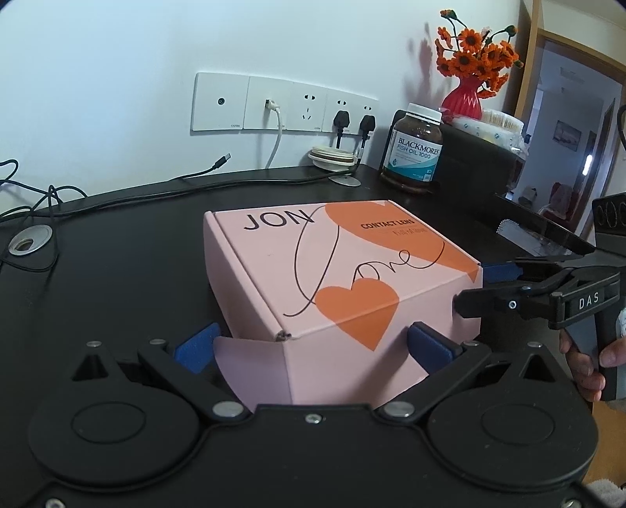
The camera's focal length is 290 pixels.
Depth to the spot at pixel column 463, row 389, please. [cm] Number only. 7.1
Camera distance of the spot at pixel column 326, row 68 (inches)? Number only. 18.5
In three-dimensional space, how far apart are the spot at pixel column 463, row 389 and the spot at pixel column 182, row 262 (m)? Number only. 0.227
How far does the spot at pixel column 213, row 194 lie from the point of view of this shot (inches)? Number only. 14.2
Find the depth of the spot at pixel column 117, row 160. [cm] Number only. 32.0
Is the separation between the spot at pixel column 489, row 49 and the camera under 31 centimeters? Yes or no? No
